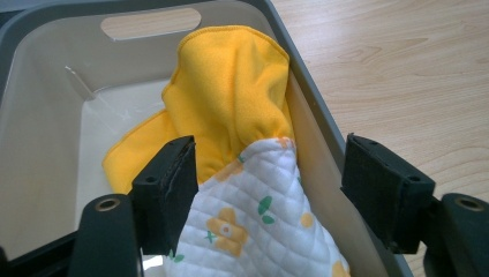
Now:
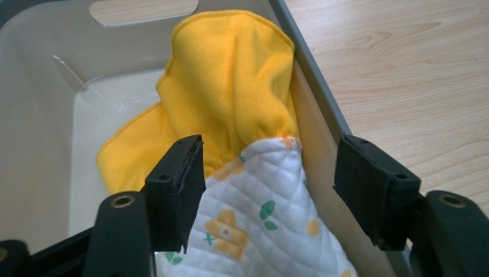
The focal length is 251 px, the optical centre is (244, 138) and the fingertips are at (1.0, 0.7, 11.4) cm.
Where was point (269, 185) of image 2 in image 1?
[267, 182]
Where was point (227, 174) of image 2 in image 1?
[228, 175]
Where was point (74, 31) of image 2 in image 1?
[85, 44]
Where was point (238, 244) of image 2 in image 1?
[237, 240]
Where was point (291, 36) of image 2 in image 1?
[286, 49]
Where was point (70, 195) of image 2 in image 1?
[76, 198]
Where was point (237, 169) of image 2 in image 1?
[236, 169]
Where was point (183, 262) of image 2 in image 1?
[185, 260]
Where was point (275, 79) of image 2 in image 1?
[271, 86]
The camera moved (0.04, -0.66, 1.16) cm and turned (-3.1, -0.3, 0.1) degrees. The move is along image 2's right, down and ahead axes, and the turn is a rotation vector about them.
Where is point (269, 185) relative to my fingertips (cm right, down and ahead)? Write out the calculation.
Same point in image 1: (267, 182)
Lens distortion: small
With the camera's turn undone = (267, 182) rotated by (3.1, 0.3, -0.1) degrees = (268, 168)
Shift in y = 168 - 185 = -17 px
Pixels from centre = 168 - 138 = 30 px
Depth = (focal length · move down - pixels from centre · move ahead) / shift = (251 · (-0.66) - 30 · 1.16) / (-17) = (-165.66 - 34.8) / (-17) = -200.46 / (-17) = 11.8 cm
Right of the camera = (x - centre x) · depth / focal length = (269 - 244) · 11.8 / 251 = 1.2 cm
Down from the camera = (y - centre y) · depth / focal length = (185 - 138) · 11.8 / 251 = 2.2 cm
From the fingertips = (right, down, depth) - fingertips = (1.2, 2.2, 11.8) - (1.0, 0.7, 11.4) = (0.2, 1.5, 0.4) cm
Between the fingers? maybe
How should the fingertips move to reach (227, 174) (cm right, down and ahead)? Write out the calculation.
Same point in image 1: (228, 175)
Lens distortion: small
With the camera's turn undone = (228, 175) rotated by (3.1, 0.3, -0.1) degrees = (229, 161)
Shift in y = 161 - 174 = -13 px
Pixels from centre = 161 - 138 = 23 px
Depth = (focal length · move down - pixels from centre · move ahead) / shift = (251 · (-0.66) - 23 · 1.16) / (-13) = (-165.66 - 26.68) / (-13) = -192.34 / (-13) = 14.8 cm
Right of the camera = (x - centre x) · depth / focal length = (227 - 244) · 14.8 / 251 = -1.0 cm
Down from the camera = (y - centre y) · depth / focal length = (174 - 138) · 14.8 / 251 = 2.1 cm
From the fingertips = (right, down, depth) - fingertips = (-1.0, 2.1, 14.8) - (1.0, 0.7, 11.4) = (-2.0, 1.4, 3.4) cm
Between the fingers? no
